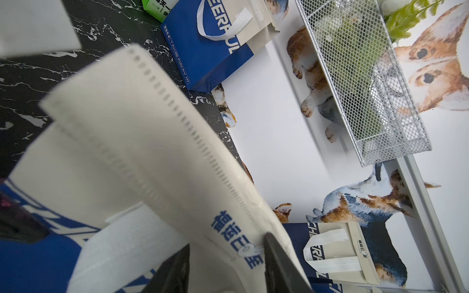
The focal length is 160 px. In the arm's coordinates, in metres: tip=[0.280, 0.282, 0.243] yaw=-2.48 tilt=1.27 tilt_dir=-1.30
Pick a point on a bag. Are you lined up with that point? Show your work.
Bag: at (209, 53)
Going straight down, the gripper lands at: (228, 242)
Error right in the picture ≈ 0.048 m (as if seen from straight overhead; perspective puts the point's pixel left of the landing spot)
Error up in the picture ≈ 0.421 m
Picture right, in the arm's axes = (cos(yaw), sin(yaw)) = (cos(-2.48), sin(-2.48)) = (-0.789, -0.614)
Picture up, in the arm's axes = (-sin(yaw), cos(yaw)) = (0.614, -0.789)
Move = error right × picture right + error up × picture up = 0.048 × (-0.789, -0.614) + 0.421 × (0.614, -0.789) = (0.221, -0.362) m
Target = tip + move = (0.280, 0.282) + (0.221, -0.362) = (0.501, -0.080) m
Length of the move = √(0.221² + (-0.362)²) = 0.424 m
Lined up (within 0.02 m)? 0.424 ≥ 0.02, so no
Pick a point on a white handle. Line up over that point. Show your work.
White handle: at (243, 17)
Going straight down, the gripper lands at: (228, 242)
Error right in the picture ≈ 0.047 m
Error up in the picture ≈ 0.426 m
Picture right, in the arm's axes = (cos(yaw), sin(yaw)) = (cos(-2.48), sin(-2.48)) = (-0.789, -0.614)
Picture up, in the arm's axes = (-sin(yaw), cos(yaw)) = (0.614, -0.789)
Move = error right × picture right + error up × picture up = 0.047 × (-0.789, -0.614) + 0.426 × (0.614, -0.789) = (0.224, -0.365) m
Target = tip + move = (0.280, 0.282) + (0.224, -0.365) = (0.504, -0.083) m
Length of the move = √(0.224² + (-0.365)²) = 0.428 m
Lined up before moving (within 0.02 m)? 0.428 ≥ 0.02, so no
